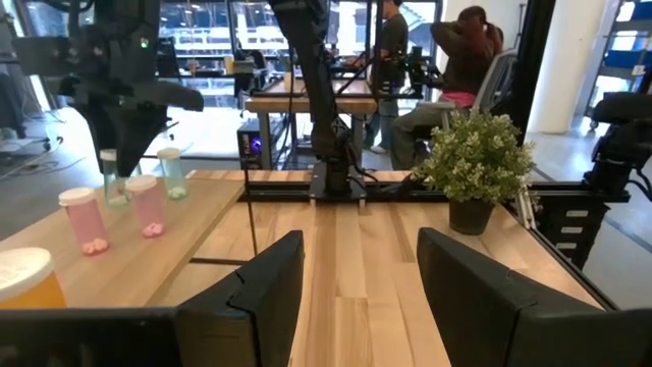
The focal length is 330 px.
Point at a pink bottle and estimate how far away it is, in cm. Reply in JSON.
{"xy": [77, 200], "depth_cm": 28.9}
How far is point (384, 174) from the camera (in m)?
0.855
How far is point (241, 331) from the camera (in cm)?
5.4
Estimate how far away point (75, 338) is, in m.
0.036
